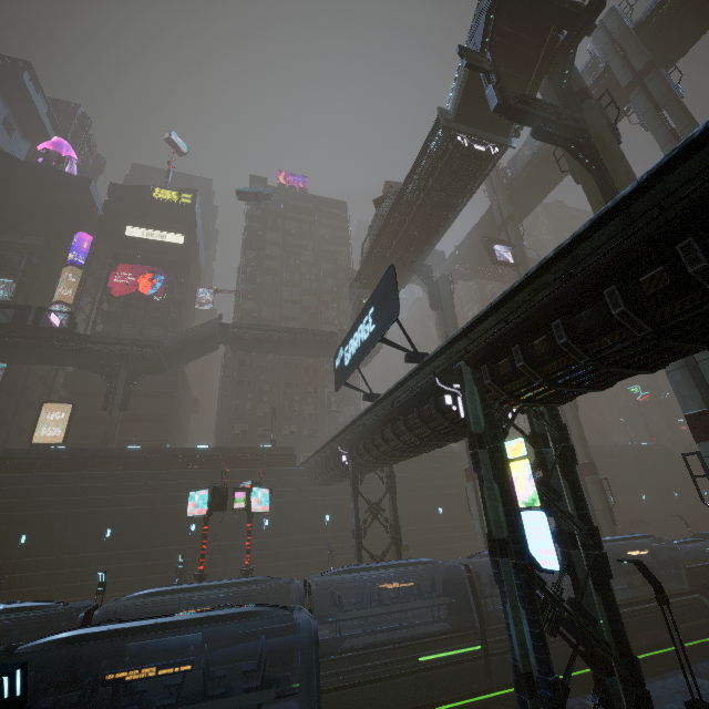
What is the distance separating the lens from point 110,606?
14.8 m

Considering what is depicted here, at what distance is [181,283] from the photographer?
5122cm

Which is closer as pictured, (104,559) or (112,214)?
(104,559)

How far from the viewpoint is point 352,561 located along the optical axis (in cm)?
3247

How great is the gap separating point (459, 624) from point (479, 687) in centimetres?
246

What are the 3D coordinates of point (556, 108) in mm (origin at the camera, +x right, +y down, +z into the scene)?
(10622, -12950, 18625)

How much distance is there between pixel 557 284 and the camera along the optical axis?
27.6 feet

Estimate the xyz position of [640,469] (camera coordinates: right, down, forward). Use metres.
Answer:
(38.52, 15.42, 47.69)

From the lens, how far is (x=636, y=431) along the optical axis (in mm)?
66812

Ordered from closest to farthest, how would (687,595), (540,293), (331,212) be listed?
(540,293), (687,595), (331,212)

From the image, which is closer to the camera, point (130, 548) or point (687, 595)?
point (687, 595)

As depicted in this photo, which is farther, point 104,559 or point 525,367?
point 104,559

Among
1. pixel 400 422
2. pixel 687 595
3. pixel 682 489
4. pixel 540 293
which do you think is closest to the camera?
pixel 540 293

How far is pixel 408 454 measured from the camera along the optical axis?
19.0 meters

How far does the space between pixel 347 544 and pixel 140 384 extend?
1208 inches

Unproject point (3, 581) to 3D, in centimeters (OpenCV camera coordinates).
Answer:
(-2490, 1609, 2517)

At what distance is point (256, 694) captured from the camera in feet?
28.5

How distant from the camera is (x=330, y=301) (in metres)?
55.5

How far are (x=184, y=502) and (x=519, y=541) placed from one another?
2936 cm

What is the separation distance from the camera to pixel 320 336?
42062 millimetres

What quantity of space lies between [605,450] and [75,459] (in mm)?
60178

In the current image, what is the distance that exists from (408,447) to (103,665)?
12106mm

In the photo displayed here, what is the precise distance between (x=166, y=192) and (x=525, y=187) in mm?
51875
